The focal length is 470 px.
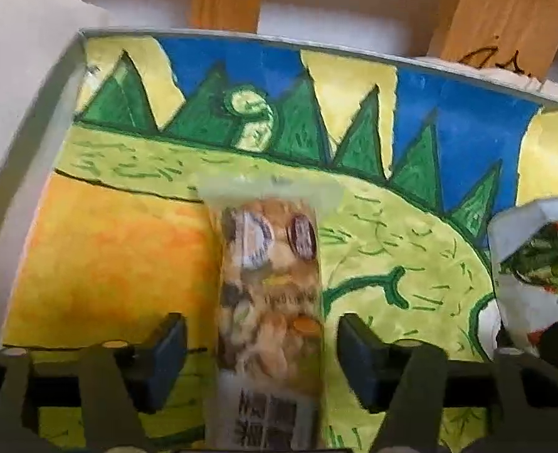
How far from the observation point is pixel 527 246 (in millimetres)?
201

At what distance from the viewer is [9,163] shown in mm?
171

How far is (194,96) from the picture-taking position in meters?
0.232

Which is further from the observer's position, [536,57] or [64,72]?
[536,57]

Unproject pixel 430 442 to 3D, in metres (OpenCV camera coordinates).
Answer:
(0.023, 0.032, 0.062)

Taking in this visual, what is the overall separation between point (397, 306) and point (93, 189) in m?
0.148

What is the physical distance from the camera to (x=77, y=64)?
21.7 cm

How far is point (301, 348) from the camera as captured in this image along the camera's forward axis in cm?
14.9

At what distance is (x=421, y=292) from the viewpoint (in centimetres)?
20.2

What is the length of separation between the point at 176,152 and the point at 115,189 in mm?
36

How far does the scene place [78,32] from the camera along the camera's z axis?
213 millimetres

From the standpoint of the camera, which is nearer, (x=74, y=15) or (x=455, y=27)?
(x=74, y=15)

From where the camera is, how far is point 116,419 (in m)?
0.070

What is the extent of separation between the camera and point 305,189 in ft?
0.725

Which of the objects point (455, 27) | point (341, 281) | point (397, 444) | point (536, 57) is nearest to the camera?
point (397, 444)

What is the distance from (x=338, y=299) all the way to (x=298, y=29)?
0.213 m

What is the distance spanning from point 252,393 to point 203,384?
1.45 inches

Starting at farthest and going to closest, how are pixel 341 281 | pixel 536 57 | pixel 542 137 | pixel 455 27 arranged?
pixel 536 57
pixel 455 27
pixel 542 137
pixel 341 281

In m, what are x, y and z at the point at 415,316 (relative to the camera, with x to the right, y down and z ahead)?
(0.060, 0.040, 0.195)

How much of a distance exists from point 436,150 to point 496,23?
158 mm

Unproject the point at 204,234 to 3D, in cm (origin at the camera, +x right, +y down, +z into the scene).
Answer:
(-3.3, 0.4, 20.2)

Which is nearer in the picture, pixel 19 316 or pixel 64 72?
pixel 19 316
